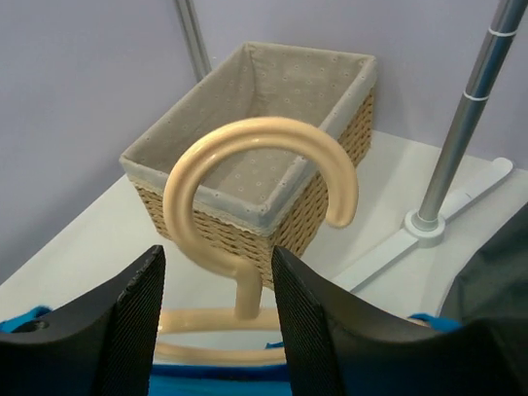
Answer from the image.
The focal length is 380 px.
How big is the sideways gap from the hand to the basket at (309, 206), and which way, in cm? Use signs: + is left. -13.1
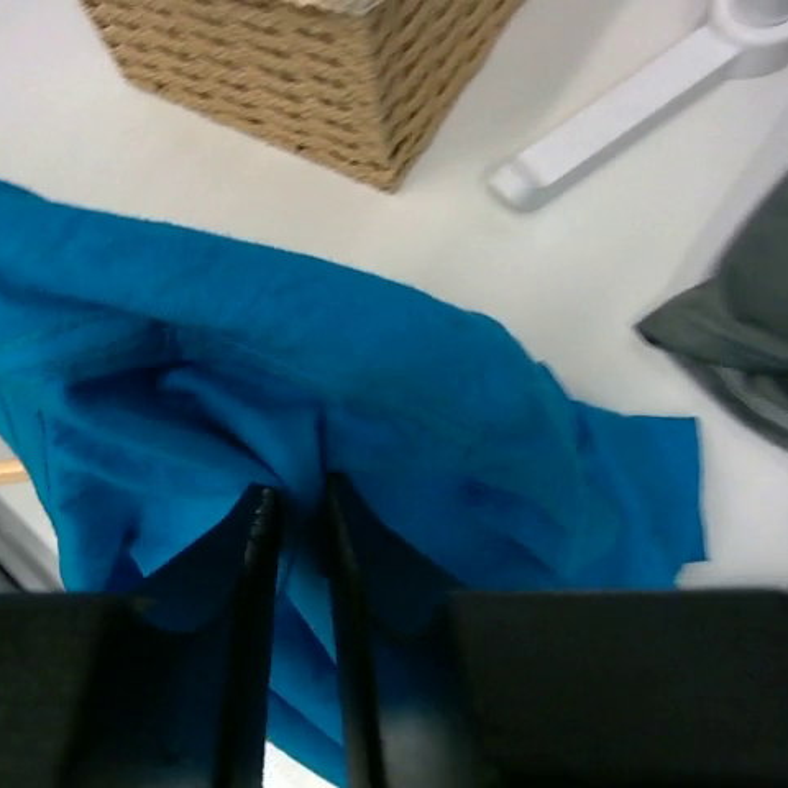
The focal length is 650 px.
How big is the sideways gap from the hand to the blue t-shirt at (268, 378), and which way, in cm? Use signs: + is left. 0.6
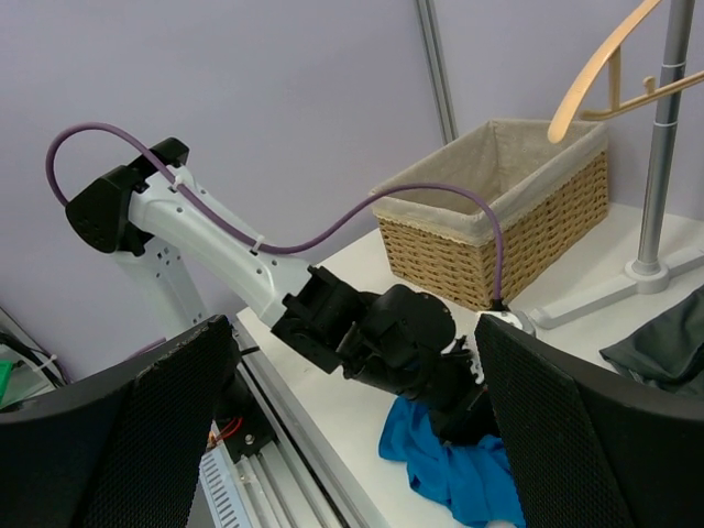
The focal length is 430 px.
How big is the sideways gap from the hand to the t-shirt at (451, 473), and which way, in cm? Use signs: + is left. -9.6
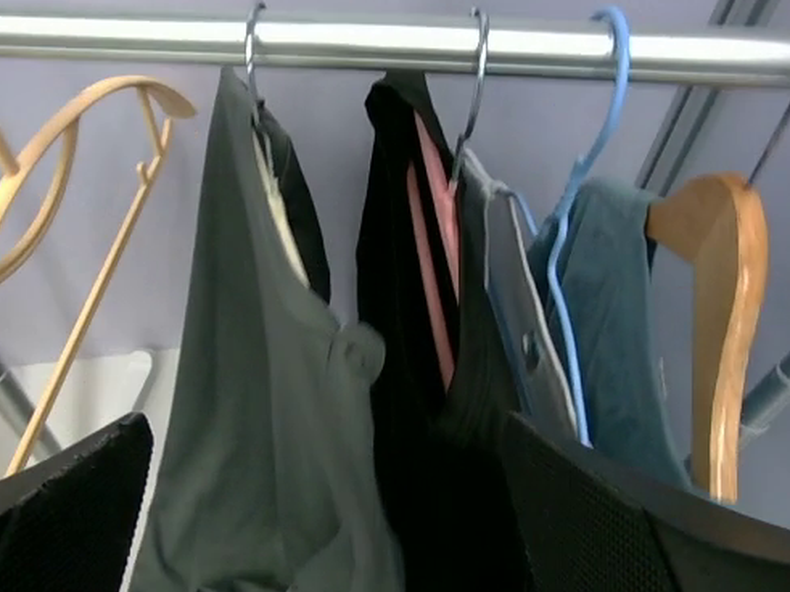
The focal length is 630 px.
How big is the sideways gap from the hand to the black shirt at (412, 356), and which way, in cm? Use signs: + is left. -4.7
